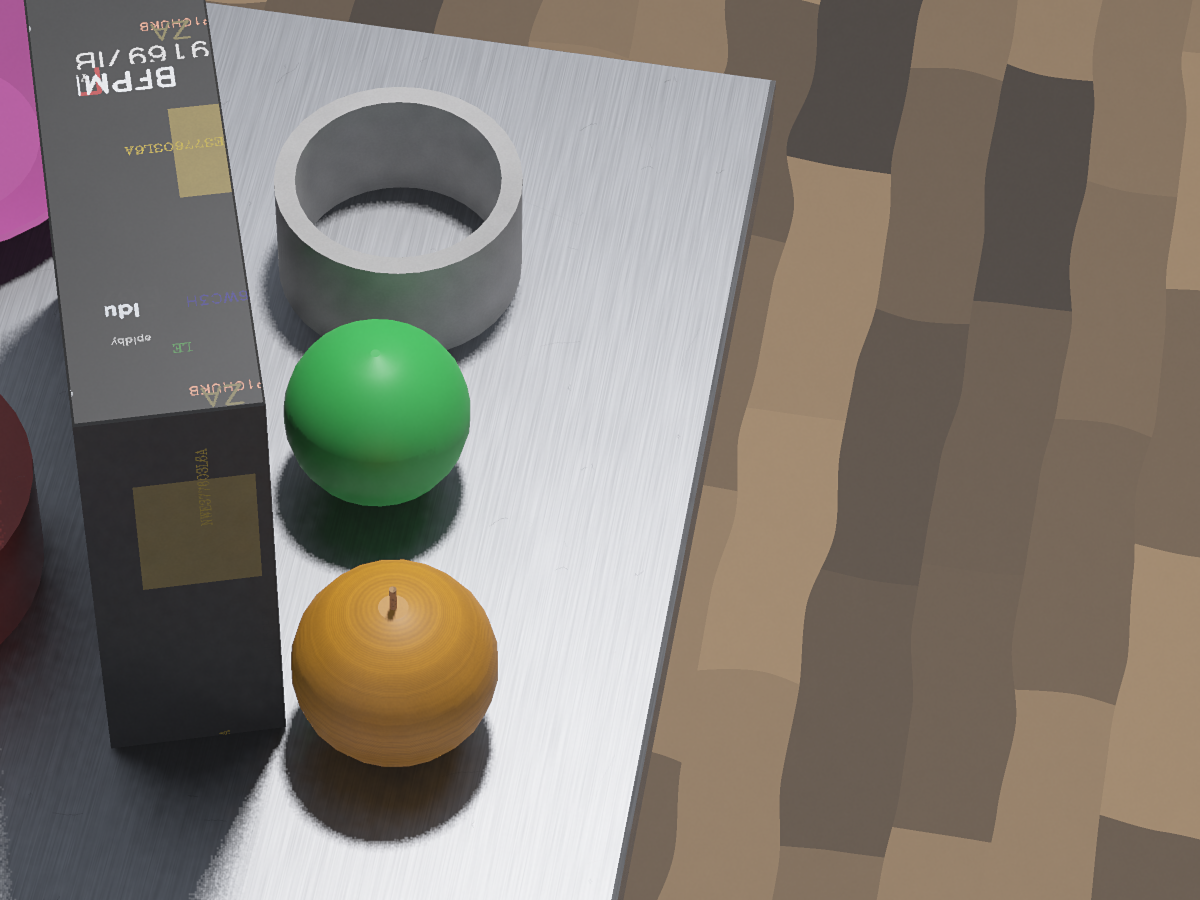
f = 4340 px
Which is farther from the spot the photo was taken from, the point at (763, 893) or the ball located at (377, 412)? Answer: the point at (763, 893)
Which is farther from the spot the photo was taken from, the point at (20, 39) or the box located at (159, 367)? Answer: the point at (20, 39)
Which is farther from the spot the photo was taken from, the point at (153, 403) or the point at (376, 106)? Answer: the point at (376, 106)
